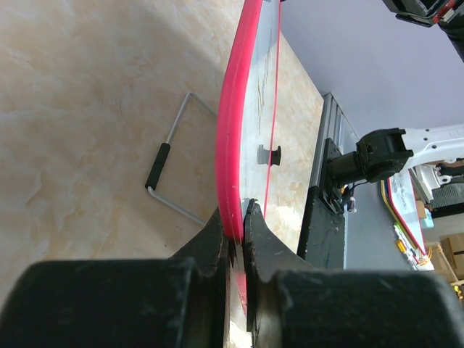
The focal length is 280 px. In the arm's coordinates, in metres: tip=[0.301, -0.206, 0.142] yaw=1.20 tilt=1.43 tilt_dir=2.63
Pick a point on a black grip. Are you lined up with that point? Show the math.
Black grip: at (158, 164)
Going straight down, the gripper lands at: (128, 251)
Offset right in the image ≈ 0.012 m
Offset up in the image ≈ 0.084 m
Image right, in the arm's axes = (cos(yaw), sin(yaw)) = (cos(1.20), sin(1.20)) = (0.362, 0.932)
Image up, in the arm's axes = (-sin(yaw), cos(yaw)) = (-0.932, 0.362)
Move = offset right × image right + offset up × image up = 0.012 × (0.362, 0.932) + 0.084 × (-0.932, 0.362) = (-0.074, 0.042) m
New position = tip + move = (0.301, -0.206) + (-0.074, 0.042) = (0.227, -0.164) m
Length of the move = √((-0.074)² + 0.042²) = 0.085 m
Lined up (within 0.02 m)? 0.085 ≥ 0.02, so no
